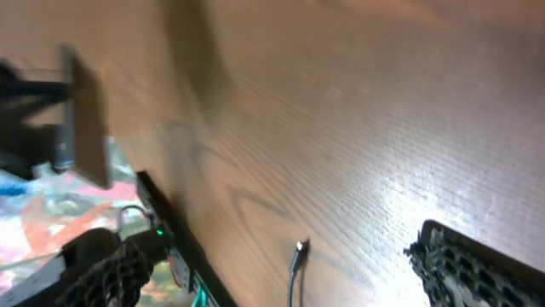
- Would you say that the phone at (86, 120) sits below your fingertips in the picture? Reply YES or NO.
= NO
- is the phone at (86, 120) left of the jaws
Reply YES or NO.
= YES
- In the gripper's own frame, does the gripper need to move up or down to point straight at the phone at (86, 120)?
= down
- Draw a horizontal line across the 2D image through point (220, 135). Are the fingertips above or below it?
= below
